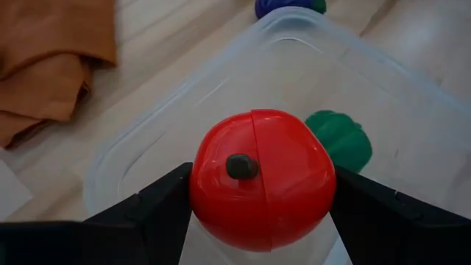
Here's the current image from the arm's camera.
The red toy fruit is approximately 52 mm in width.
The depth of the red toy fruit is 81 mm.
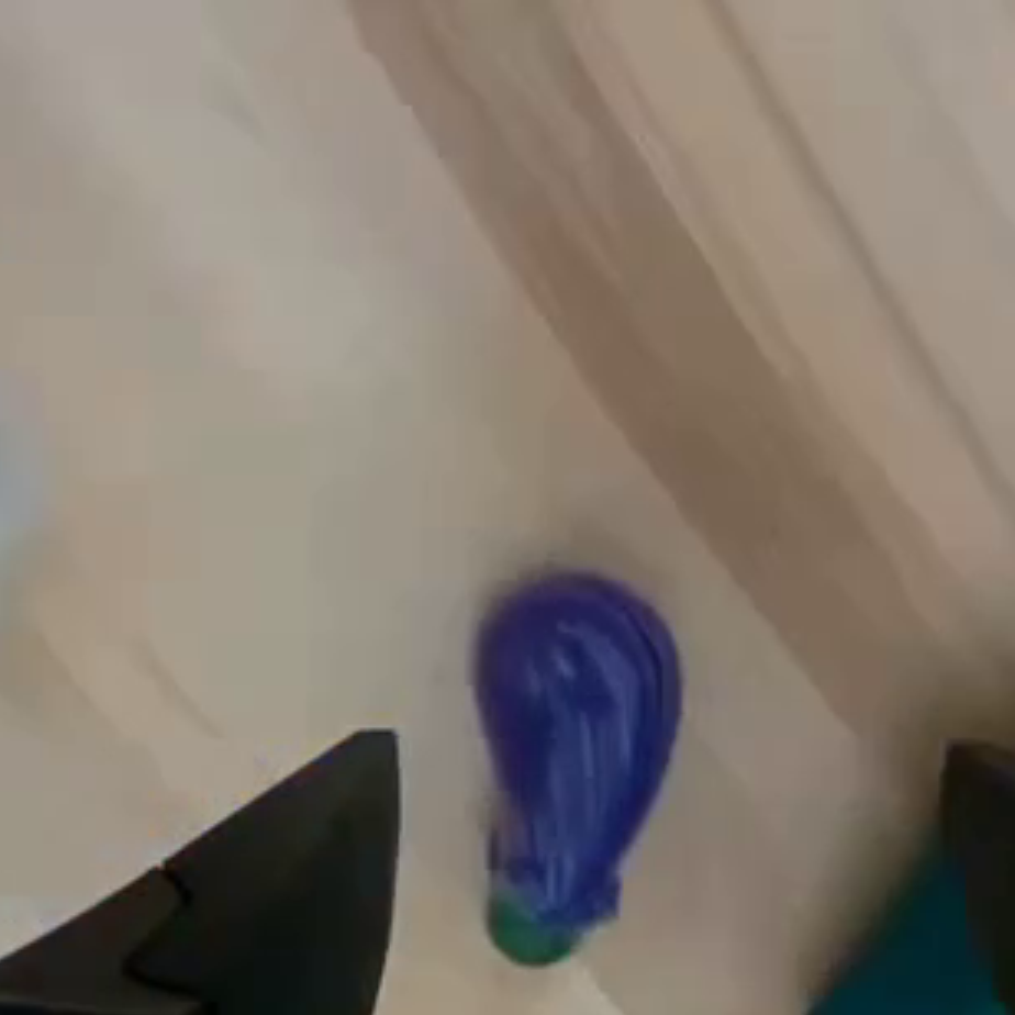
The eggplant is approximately 31 mm in width.
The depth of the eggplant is 178 mm.
